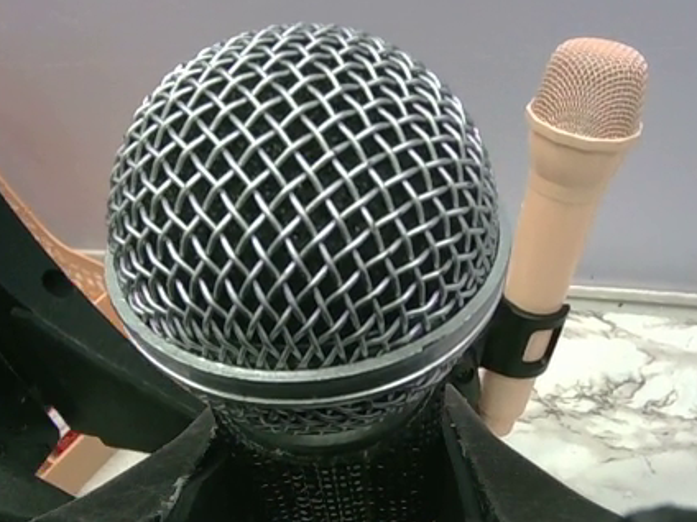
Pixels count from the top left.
Q1. How much is the distance from point [470, 192] to point [216, 248]? I need it in centimetres.
A1. 3.4

Q2. Is it point [81, 145] or point [81, 243] that's farther from the camera?
A2. point [81, 243]

Q3. Find the depth of point [470, 192]. I need it in centimetres.
A3. 8.5

